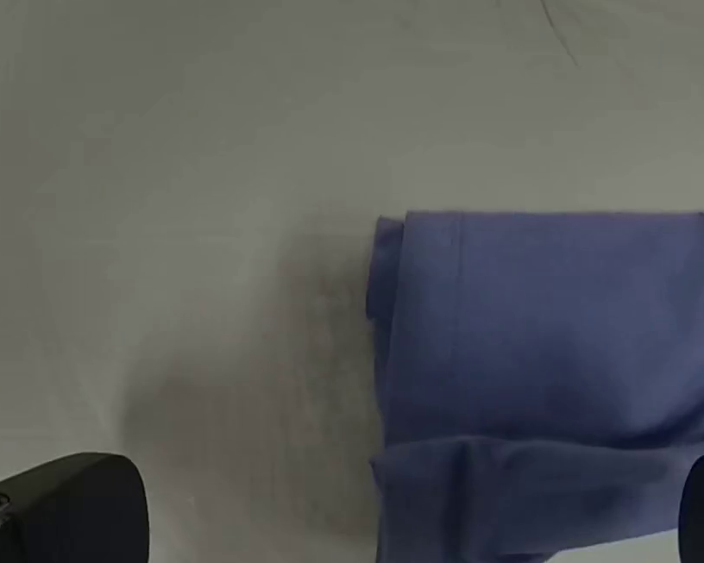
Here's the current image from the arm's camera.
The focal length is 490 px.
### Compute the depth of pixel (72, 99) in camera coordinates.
25.8 cm

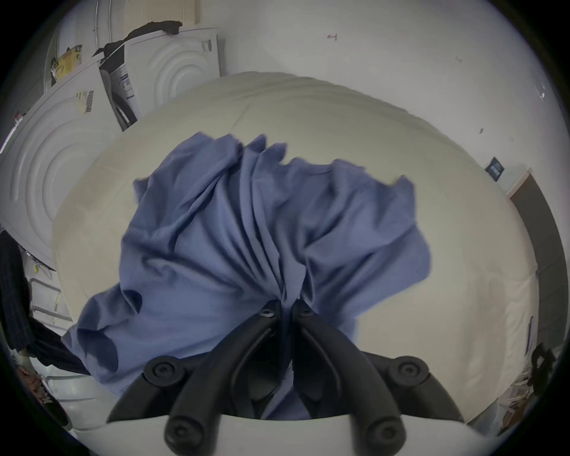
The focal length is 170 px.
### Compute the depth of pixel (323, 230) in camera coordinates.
15.7 cm

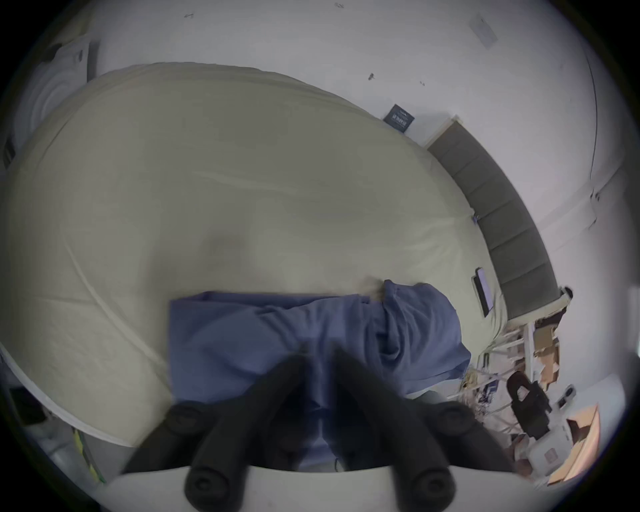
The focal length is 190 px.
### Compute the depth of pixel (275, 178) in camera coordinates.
24.6 cm

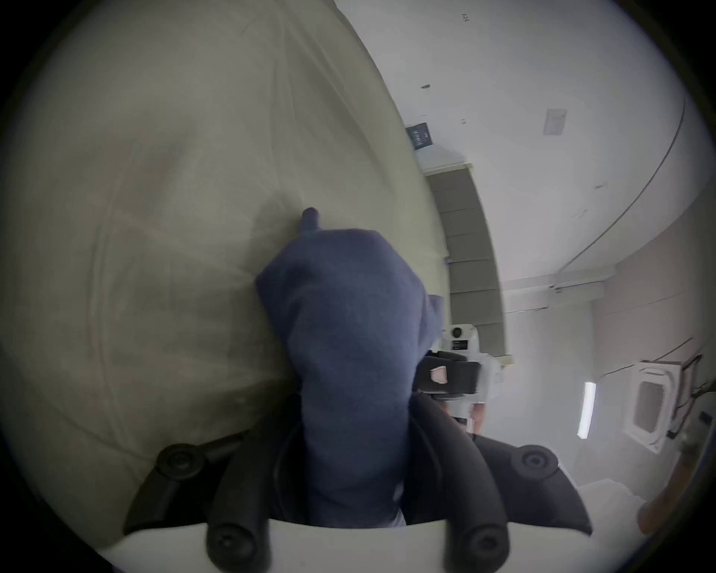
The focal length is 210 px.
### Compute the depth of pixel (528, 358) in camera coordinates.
241.1 cm

